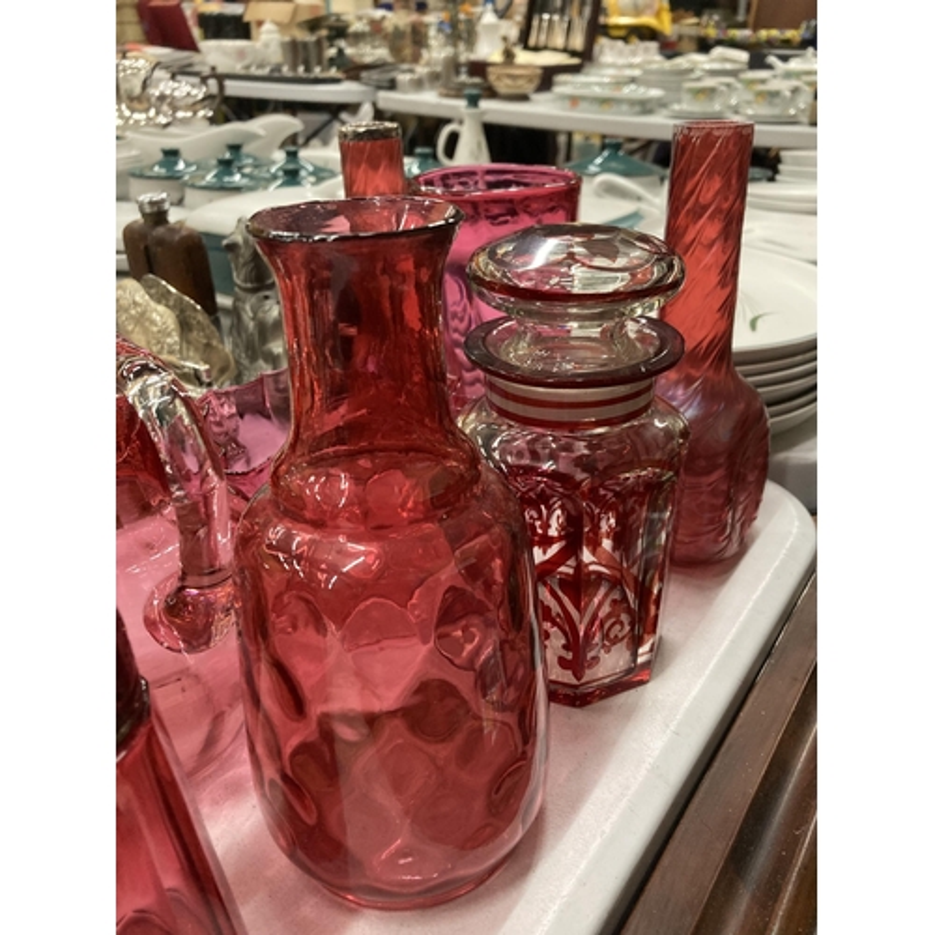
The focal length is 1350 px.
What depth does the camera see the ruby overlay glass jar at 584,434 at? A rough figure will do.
47 cm
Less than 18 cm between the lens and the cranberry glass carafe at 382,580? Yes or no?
No
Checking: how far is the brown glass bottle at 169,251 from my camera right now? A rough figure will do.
75 cm
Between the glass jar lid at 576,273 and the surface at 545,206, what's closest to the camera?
The glass jar lid at 576,273
